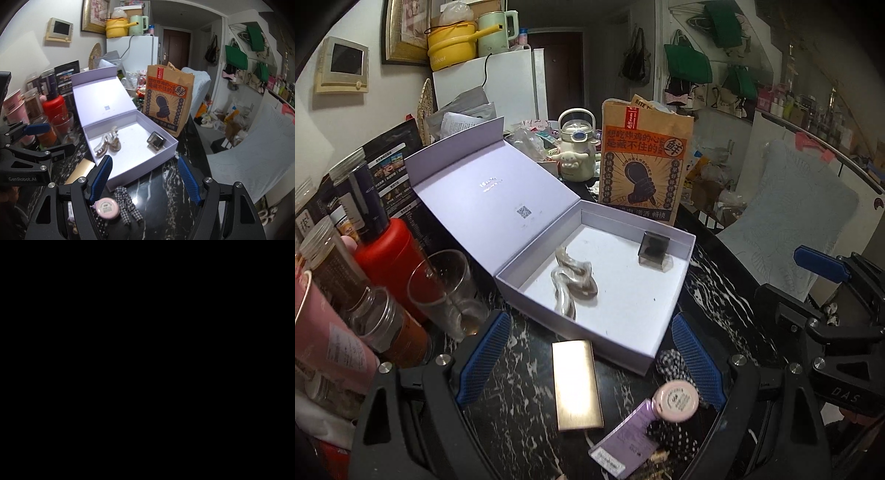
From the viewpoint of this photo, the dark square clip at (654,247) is 0.351 meters away.
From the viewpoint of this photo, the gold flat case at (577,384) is 0.199 meters away.
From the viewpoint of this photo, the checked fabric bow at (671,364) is 0.221 meters away.
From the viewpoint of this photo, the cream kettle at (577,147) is 0.511 meters away.
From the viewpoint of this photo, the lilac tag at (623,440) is 0.168 meters away.
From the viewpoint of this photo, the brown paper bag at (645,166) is 0.358 meters away.
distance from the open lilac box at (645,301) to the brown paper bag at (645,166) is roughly 0.220 meters
